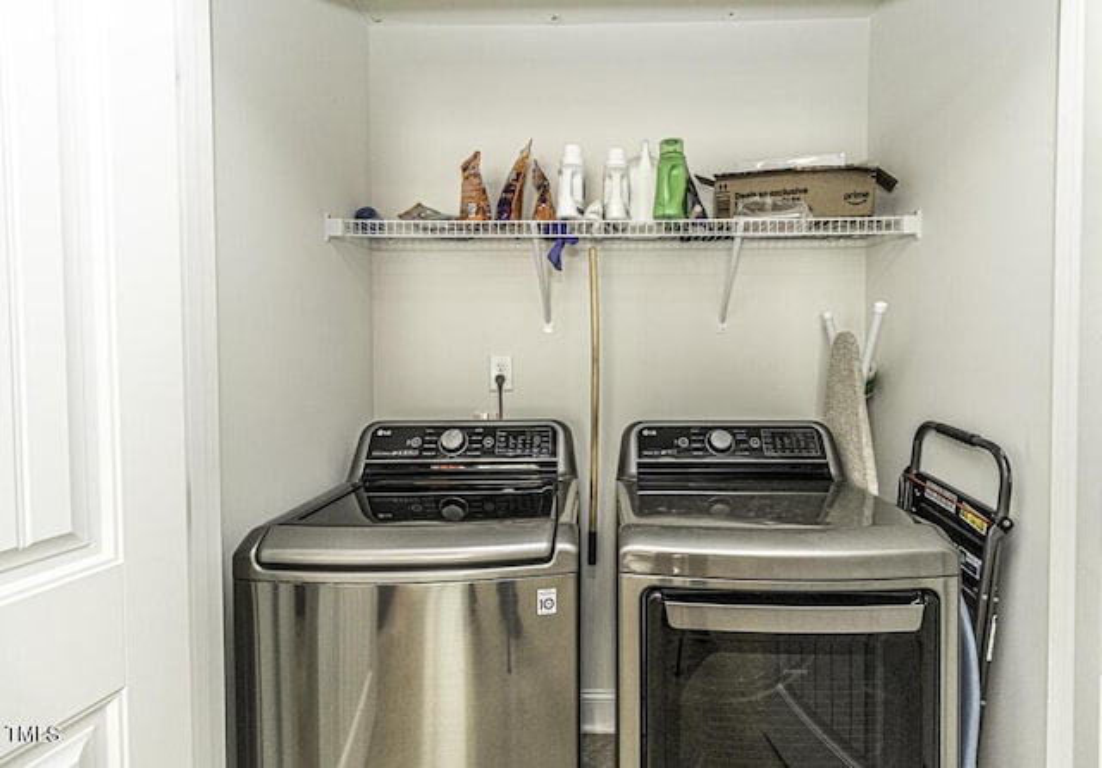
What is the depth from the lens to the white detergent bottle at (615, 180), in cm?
179.0
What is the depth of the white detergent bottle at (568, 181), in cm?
180.1
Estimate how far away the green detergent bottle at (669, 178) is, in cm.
175.5
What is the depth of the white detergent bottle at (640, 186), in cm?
181.2
